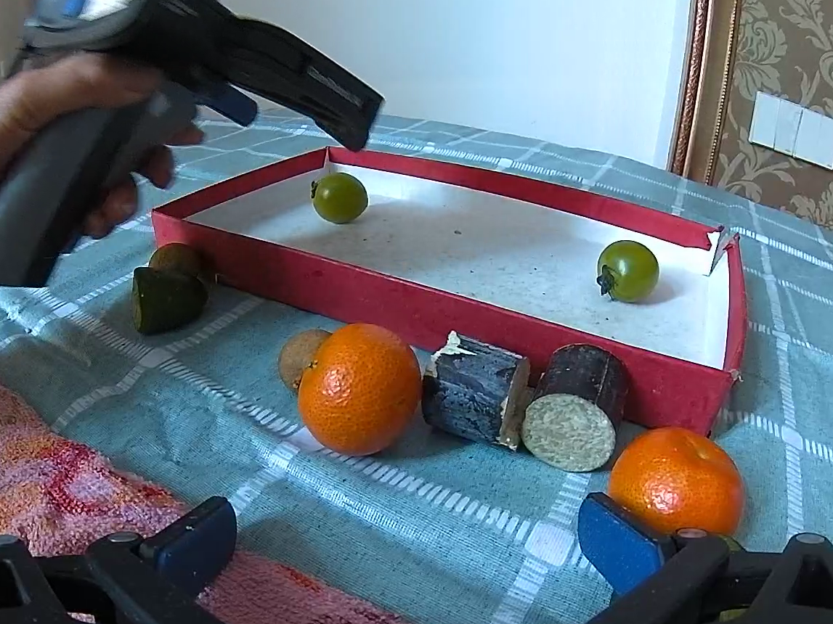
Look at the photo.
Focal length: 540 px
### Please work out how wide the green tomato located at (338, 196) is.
About 0.035 m across.

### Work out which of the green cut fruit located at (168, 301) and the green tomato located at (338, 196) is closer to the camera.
The green cut fruit, I think.

